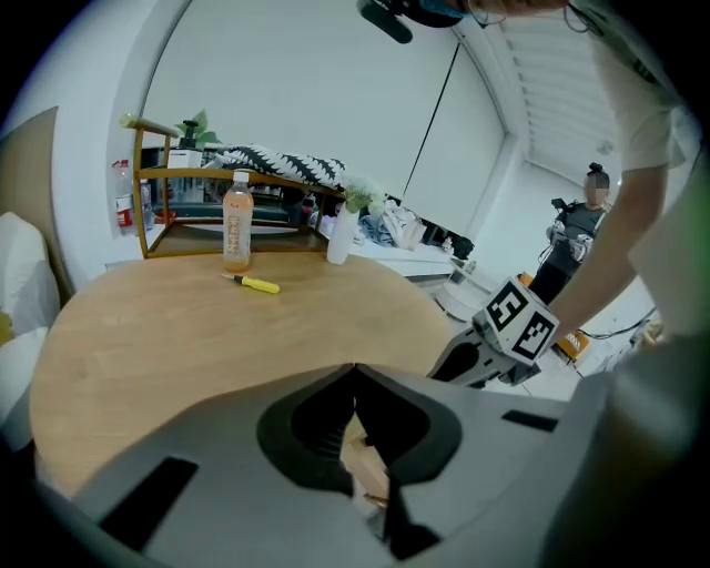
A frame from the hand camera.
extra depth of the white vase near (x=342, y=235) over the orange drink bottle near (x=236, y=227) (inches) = 8.3
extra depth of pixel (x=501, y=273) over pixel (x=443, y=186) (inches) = 32.6
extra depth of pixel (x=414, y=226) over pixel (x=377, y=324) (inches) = 36.0
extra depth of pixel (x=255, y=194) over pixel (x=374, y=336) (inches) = 30.6
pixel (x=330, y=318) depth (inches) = 13.3
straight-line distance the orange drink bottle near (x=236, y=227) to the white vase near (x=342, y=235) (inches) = 11.7
